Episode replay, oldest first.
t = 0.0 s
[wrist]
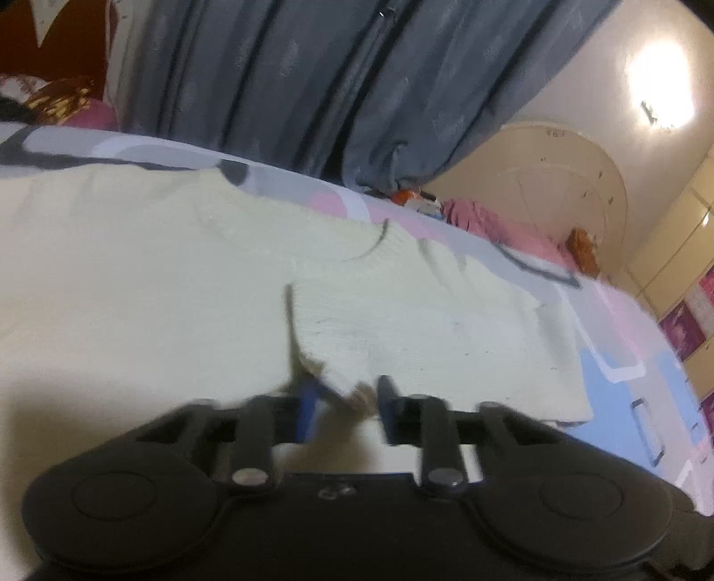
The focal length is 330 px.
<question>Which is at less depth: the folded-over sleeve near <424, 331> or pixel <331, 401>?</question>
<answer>Pixel <331, 401></answer>
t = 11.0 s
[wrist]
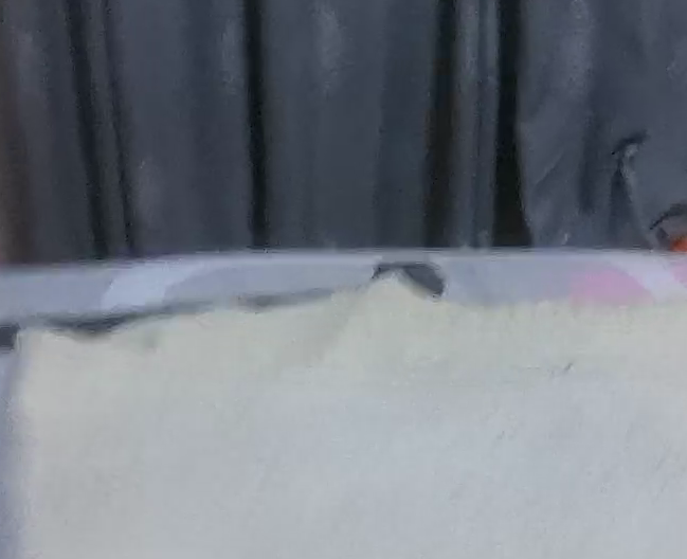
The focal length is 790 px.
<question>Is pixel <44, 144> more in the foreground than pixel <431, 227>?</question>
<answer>Yes</answer>
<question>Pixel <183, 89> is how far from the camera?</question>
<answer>108 cm</answer>
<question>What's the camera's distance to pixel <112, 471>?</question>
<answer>21 cm</answer>
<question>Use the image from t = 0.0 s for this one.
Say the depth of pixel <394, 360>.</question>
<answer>20 cm</answer>
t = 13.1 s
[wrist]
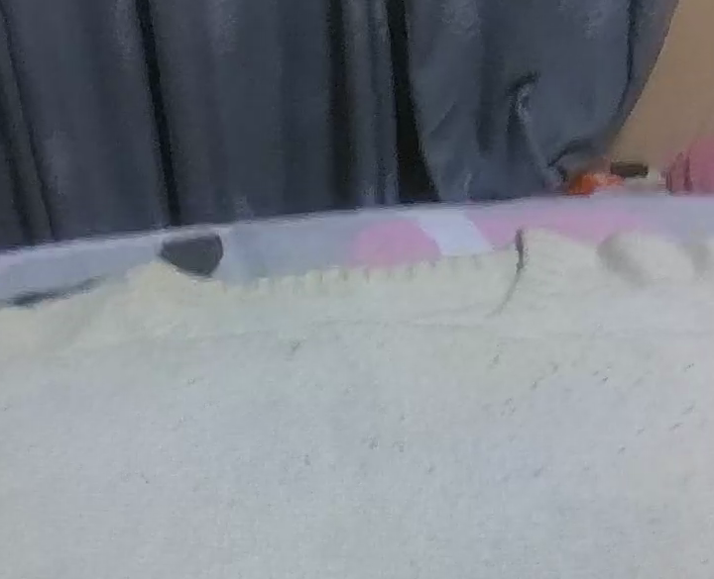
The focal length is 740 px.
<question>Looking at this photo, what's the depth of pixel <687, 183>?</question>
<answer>128 cm</answer>
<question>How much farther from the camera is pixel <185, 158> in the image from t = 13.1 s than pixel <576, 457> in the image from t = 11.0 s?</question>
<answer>89 cm</answer>
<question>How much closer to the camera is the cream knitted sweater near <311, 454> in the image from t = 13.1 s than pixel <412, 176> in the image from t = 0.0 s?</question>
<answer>89 cm</answer>
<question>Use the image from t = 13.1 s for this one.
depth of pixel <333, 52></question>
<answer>115 cm</answer>
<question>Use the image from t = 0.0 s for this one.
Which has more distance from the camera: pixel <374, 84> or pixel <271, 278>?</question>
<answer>Pixel <374, 84></answer>
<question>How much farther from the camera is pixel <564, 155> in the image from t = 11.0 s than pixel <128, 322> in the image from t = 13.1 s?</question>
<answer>90 cm</answer>
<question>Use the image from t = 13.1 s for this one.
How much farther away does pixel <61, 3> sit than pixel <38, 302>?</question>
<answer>68 cm</answer>
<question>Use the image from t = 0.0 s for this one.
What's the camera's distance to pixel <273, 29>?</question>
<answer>70 cm</answer>
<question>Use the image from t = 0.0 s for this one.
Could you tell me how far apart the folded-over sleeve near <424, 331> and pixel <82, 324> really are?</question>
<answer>21 cm</answer>
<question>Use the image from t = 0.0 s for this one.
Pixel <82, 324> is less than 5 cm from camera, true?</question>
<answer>No</answer>
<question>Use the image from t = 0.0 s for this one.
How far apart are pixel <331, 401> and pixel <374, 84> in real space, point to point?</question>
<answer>105 cm</answer>
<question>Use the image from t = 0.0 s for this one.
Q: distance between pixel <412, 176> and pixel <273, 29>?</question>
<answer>69 cm</answer>
